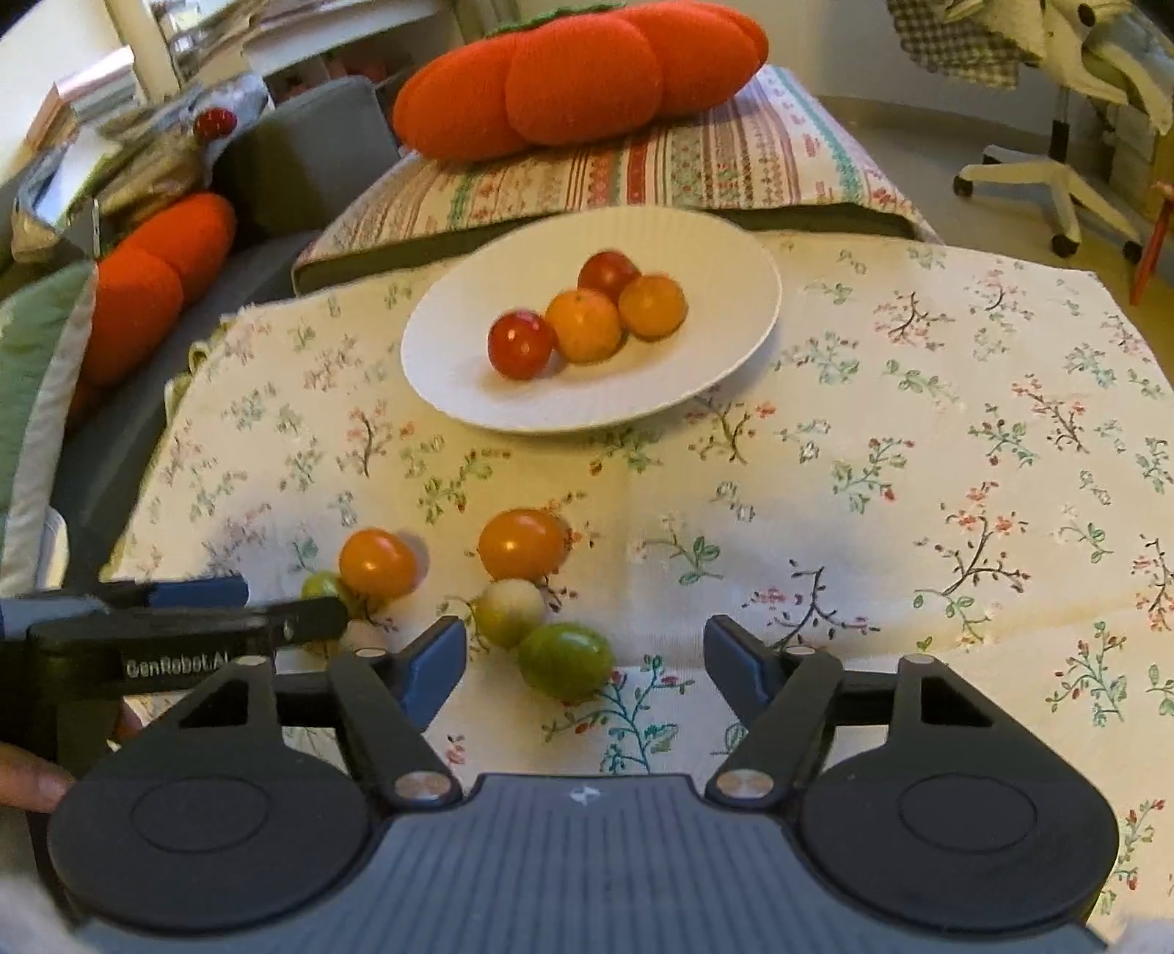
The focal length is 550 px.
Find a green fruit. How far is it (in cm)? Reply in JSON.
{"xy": [564, 660], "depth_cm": 18.5}
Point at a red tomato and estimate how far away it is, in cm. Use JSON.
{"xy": [519, 336], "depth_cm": 26.6}
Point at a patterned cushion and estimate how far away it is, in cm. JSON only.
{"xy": [764, 153], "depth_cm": 33.4}
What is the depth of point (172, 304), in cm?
40.3
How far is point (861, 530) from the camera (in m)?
0.210
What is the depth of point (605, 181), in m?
0.364
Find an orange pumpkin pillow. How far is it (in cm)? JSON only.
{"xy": [569, 78], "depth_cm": 31.2}
